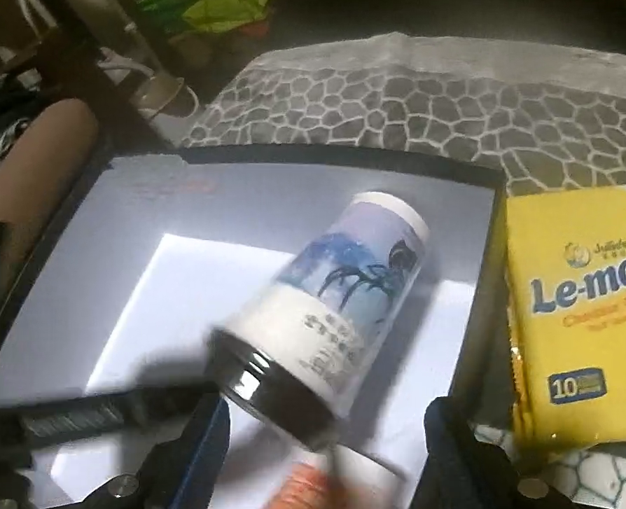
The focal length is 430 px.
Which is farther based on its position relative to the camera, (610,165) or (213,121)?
(213,121)

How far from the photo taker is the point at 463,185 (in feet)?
0.651

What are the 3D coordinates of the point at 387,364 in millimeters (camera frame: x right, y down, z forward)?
(49, 72, 274)

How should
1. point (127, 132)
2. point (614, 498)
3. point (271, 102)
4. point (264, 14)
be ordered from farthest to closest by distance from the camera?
point (264, 14)
point (127, 132)
point (271, 102)
point (614, 498)

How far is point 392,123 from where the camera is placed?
0.399m

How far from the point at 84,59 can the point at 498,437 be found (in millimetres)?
1018

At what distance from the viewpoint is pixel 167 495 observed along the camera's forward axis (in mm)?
74

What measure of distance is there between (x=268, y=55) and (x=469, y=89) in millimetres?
307

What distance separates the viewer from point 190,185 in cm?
31.6

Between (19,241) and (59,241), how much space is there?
53.6cm

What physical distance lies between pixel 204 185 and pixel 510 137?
0.259 m

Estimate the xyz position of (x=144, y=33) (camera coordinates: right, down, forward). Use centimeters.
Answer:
(-53.2, -70.8, 116.6)

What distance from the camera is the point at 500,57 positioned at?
40.7cm

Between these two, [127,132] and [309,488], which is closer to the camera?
[309,488]

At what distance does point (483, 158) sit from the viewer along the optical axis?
1.116 ft

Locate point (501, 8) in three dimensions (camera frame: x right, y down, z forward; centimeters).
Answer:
(40.3, -55.2, 77.3)

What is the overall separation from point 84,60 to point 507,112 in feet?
2.892

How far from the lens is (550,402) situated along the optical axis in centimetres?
17.2

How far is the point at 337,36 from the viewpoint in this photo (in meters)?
1.054

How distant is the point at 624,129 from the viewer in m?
0.305

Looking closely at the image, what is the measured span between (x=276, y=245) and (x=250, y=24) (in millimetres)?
1148

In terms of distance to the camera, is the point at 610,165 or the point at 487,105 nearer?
the point at 610,165

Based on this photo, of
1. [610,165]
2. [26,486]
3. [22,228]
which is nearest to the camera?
[26,486]
